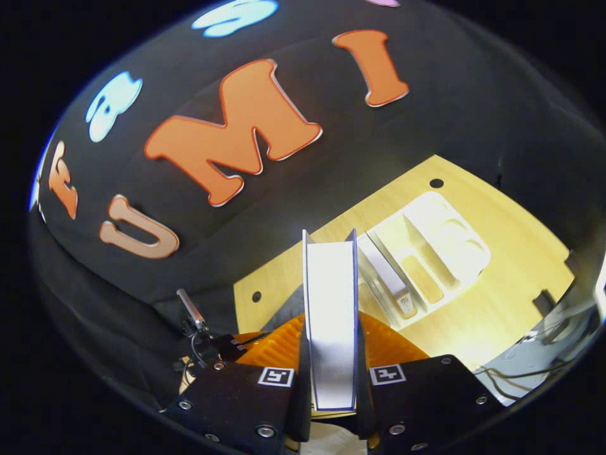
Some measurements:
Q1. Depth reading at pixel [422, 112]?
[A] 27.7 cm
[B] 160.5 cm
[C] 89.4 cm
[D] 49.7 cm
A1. D

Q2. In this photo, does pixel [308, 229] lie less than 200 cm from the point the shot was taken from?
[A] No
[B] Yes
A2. B

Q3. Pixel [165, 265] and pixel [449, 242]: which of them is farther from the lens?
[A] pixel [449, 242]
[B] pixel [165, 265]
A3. B

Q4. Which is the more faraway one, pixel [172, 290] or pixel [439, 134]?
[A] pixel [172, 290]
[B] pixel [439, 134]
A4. A

